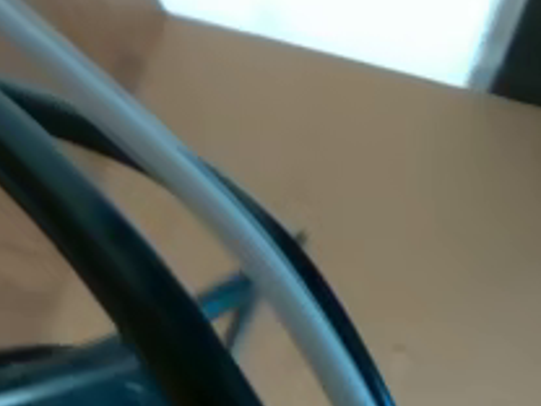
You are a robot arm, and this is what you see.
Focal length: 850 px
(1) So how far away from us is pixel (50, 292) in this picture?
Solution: That's 0.926 meters.
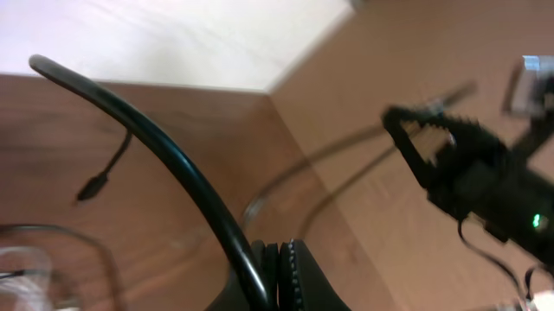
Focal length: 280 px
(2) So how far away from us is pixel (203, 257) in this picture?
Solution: That's 0.439 meters.
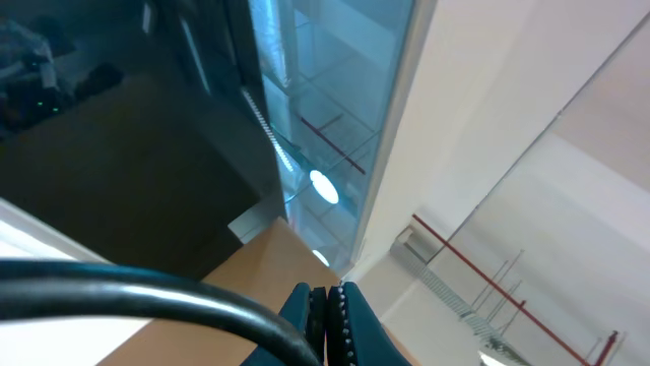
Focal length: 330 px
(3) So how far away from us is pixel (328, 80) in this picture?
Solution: That's 1.204 meters.
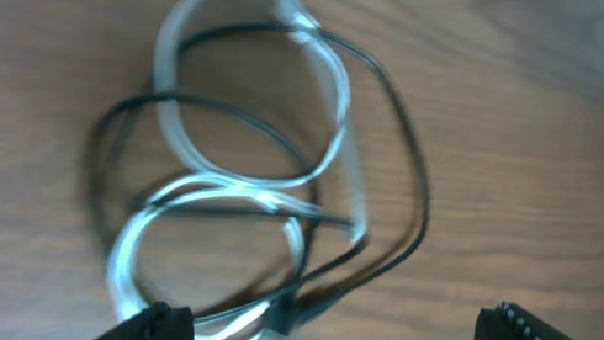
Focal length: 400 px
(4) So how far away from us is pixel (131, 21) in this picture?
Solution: That's 0.215 meters.
